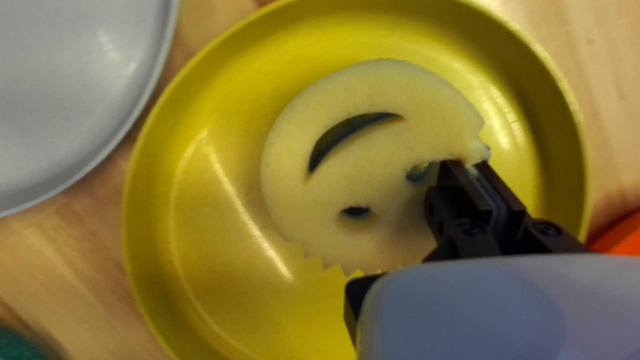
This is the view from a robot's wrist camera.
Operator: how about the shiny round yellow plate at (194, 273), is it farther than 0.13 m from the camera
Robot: Yes.
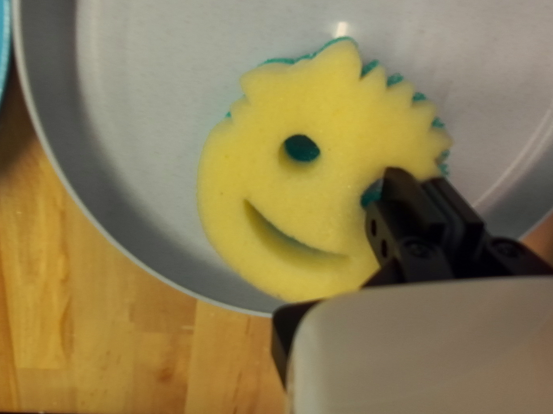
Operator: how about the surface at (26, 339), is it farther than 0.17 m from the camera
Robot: Yes.
